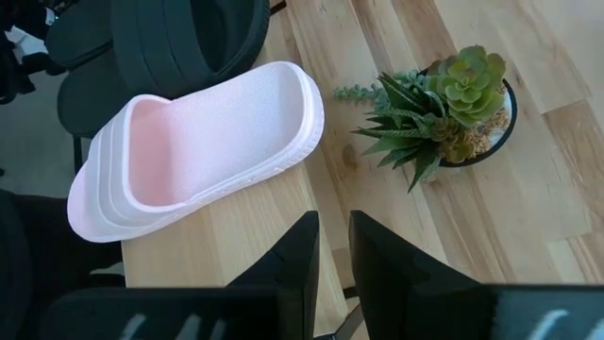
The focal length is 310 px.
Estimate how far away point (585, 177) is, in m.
0.29
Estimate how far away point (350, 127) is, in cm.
38.3
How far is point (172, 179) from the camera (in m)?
0.25
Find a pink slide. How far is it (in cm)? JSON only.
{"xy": [185, 149], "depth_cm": 24.8}
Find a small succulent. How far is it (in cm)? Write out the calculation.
Pixel: (466, 76)
Edges: (449, 57), (498, 110)
Apparent size = √((498 - 449)² + (110 - 57)²) = 72 px
Physical size ≈ 6.4 cm
Distance from the camera = focal length × physical size / apparent size = 310 × 6.4 / 72 = 27.6 cm
